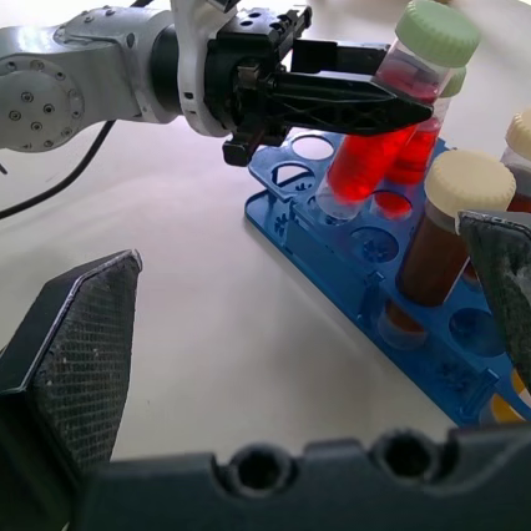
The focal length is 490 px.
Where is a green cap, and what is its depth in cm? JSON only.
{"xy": [436, 29], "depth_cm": 20.4}
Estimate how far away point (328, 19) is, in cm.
59.3
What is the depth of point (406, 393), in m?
0.259
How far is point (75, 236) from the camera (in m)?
0.311
